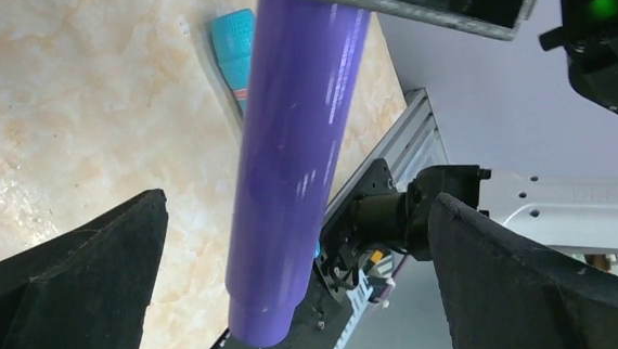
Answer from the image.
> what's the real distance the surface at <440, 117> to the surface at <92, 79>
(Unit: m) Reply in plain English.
Looks like 0.605 m.
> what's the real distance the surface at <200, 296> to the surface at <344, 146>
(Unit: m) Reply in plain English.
Looks like 0.262 m.
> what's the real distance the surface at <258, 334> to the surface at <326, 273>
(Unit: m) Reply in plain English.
Looks like 0.315 m.
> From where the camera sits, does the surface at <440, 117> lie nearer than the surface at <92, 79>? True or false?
False
